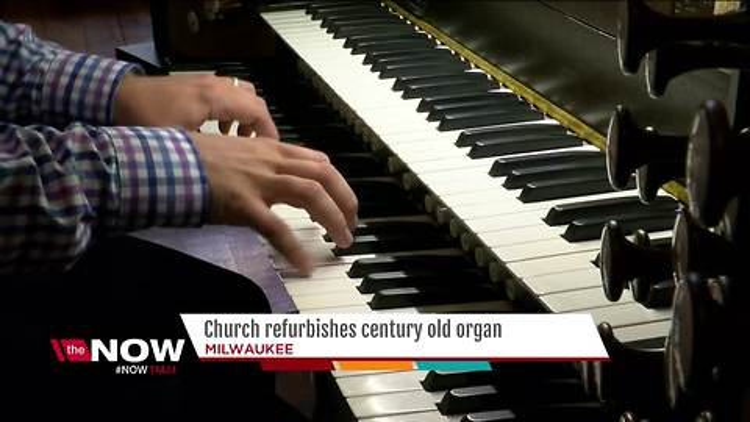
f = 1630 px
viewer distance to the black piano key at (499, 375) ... 35 in
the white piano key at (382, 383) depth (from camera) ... 35 in
